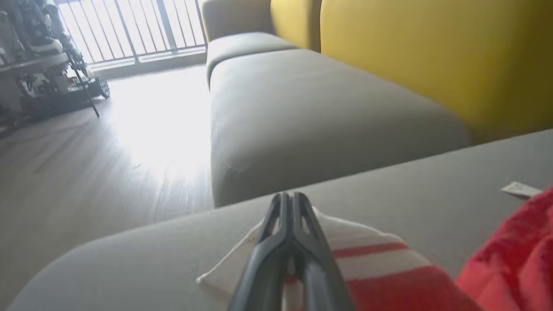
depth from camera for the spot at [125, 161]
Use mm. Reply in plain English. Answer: The estimated depth of the spot at [125, 161] from the camera is 1354 mm.
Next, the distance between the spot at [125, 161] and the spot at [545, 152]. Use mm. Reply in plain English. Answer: Measured in 3D, the distance from the spot at [125, 161] to the spot at [545, 152] is 1532 mm.
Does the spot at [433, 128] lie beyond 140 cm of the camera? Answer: Nope
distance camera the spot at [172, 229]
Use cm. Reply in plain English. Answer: The spot at [172, 229] is at a depth of 32.1 cm.
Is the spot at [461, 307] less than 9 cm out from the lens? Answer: Nope
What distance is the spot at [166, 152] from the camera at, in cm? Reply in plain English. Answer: The z-distance from the camera to the spot at [166, 152] is 137.2 cm.
